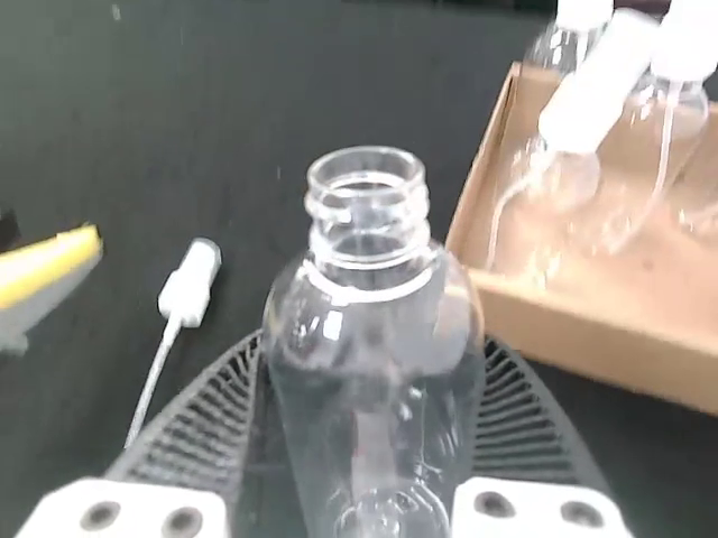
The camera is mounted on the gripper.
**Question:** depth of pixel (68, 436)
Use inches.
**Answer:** 9.9 in

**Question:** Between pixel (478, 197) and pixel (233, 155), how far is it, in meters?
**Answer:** 0.162 m

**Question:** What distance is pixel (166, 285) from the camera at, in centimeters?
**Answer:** 27.9 cm

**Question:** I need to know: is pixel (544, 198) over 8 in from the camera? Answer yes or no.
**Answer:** yes

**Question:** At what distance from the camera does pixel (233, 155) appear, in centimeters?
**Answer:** 34.1 cm

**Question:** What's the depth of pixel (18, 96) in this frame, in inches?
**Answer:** 15.3 in

